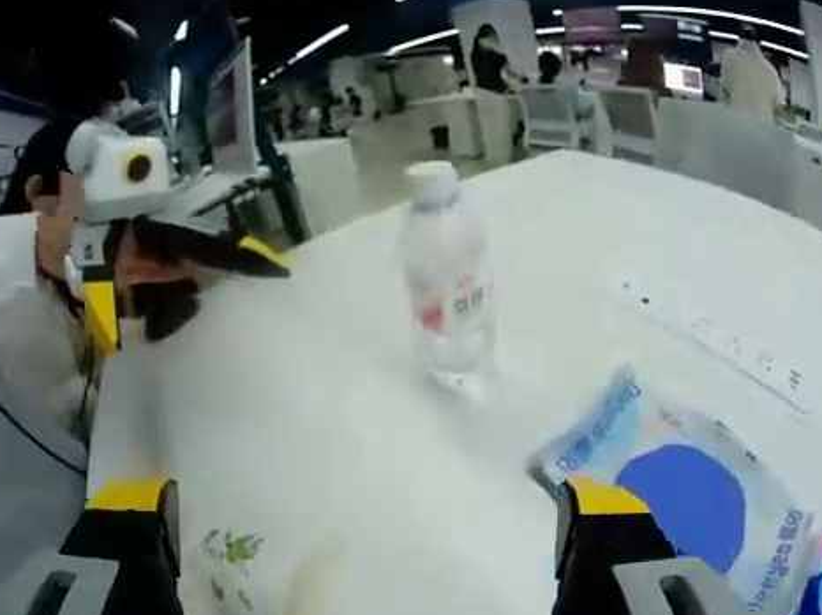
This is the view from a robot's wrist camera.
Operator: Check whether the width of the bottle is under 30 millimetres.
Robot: no
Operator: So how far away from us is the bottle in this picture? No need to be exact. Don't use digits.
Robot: two hundred twenty-nine millimetres
